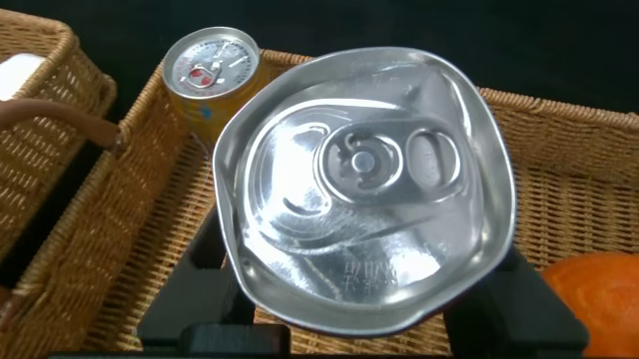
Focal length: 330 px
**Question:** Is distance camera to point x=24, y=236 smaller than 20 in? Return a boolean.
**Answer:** true

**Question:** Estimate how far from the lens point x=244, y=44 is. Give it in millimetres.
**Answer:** 201 mm

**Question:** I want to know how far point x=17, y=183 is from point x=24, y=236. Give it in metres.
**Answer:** 0.045 m

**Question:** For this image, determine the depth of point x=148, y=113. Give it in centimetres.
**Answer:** 22.8 cm

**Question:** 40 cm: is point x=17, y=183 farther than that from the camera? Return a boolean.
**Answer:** false

